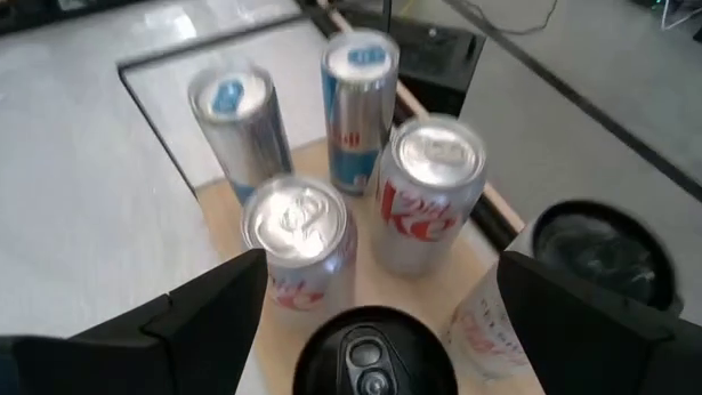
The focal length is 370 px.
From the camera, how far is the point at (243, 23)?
0.592 m
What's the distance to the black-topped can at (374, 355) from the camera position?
0.120 m
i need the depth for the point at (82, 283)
0.344 m
